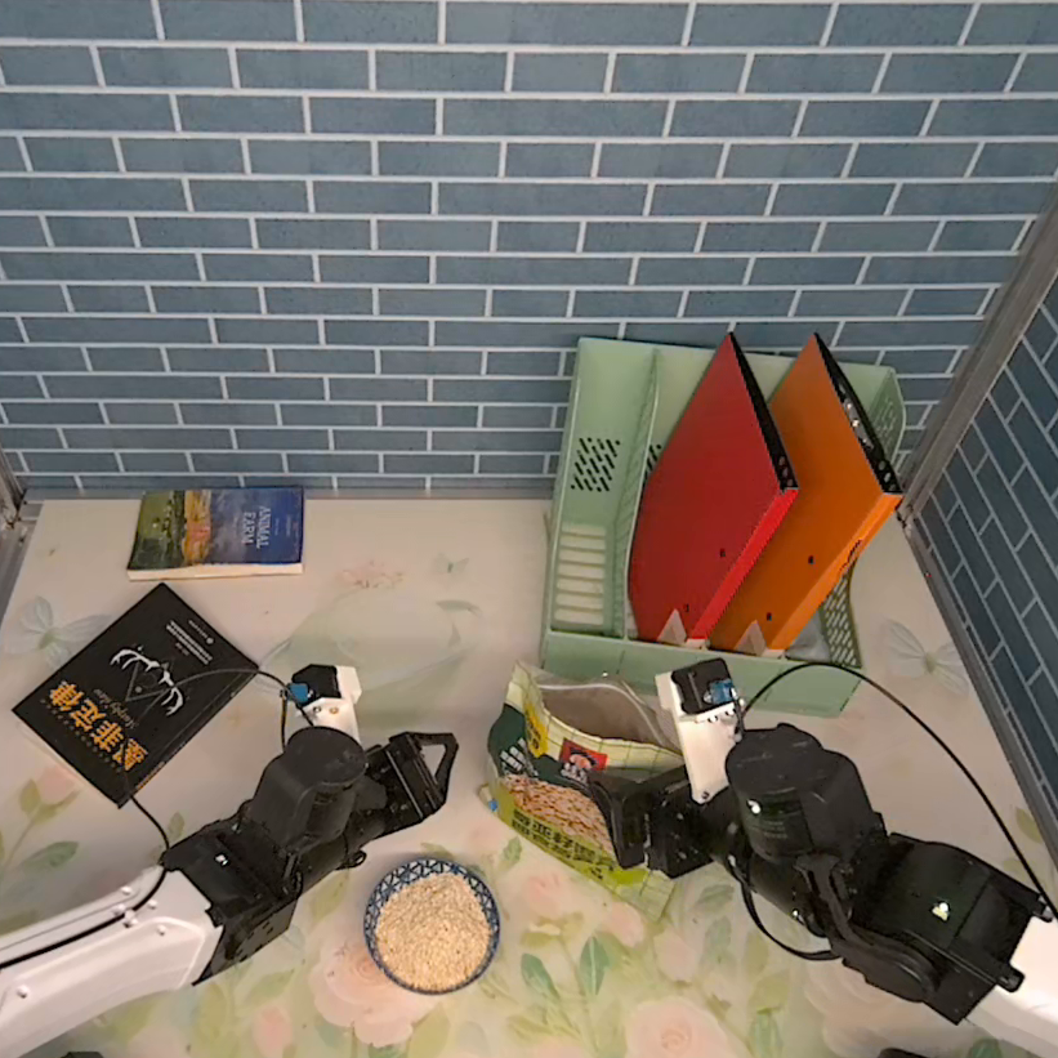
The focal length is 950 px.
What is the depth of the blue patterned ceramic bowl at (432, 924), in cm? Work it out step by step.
Edge pixels: (365, 924), (498, 924)
Physical size ≈ 11.7 cm
Size in pixels = 498 − 365 = 133 px
Depth = focal length × physical size ÷ size in pixels = 950 × 11.7 ÷ 133 = 83.6 cm
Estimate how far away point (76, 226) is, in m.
0.981
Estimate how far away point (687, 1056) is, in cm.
81.5
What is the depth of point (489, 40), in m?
0.840
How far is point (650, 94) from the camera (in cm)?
87.8
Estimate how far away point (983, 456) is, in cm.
112.8
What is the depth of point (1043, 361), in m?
1.023
